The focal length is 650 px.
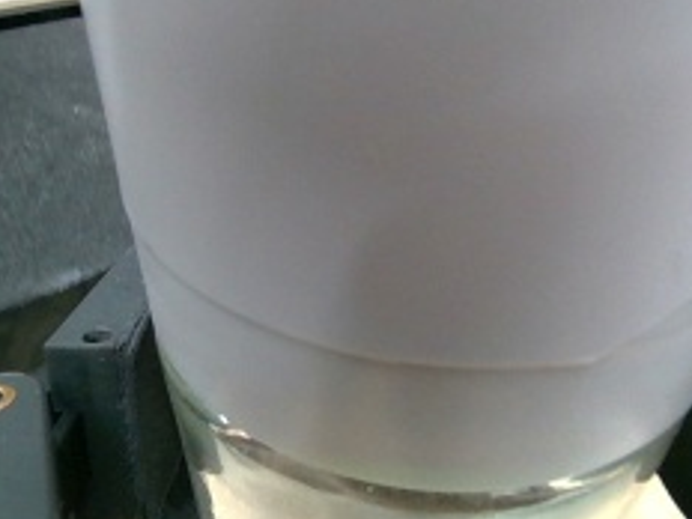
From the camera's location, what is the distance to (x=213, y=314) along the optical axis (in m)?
0.06

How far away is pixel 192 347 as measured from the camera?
0.07 meters

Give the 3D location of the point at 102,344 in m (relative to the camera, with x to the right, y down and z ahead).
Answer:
(-0.028, 0.010, 0.073)

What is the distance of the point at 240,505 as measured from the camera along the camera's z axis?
3.06 inches

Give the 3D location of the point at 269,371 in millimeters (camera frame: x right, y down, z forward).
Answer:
(-7, 11, 62)

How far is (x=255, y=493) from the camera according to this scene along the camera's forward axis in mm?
74

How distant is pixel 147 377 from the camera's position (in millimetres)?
79

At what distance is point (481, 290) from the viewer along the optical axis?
51 millimetres

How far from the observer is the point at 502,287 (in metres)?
0.05

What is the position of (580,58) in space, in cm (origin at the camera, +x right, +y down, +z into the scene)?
(1.5, -1.3, 4.2)

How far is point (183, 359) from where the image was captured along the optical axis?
0.230 feet

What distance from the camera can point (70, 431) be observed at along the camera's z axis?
7.3 cm
